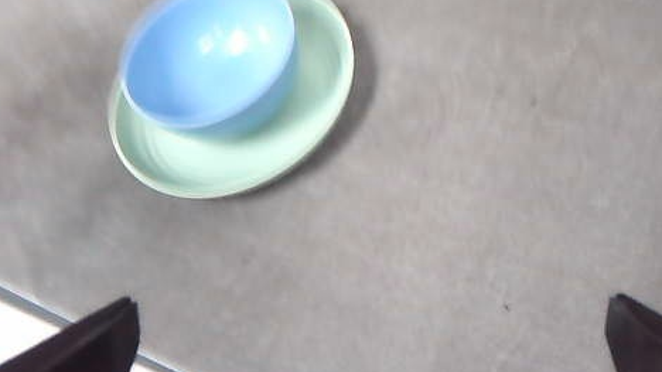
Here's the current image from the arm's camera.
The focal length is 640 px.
Left or right of the claw is the green plate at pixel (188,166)?
a: right b: left
b
Please find the distance between the blue bowl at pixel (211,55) and the gripper's fingertips.
a: 43.4 centimeters b: 23.7 centimeters c: 12.9 centimeters
a
Robot, how far forward along the gripper's axis is the green plate from your fingertips?
a: 35.7 centimeters b: 24.3 centimeters c: 16.5 centimeters
a
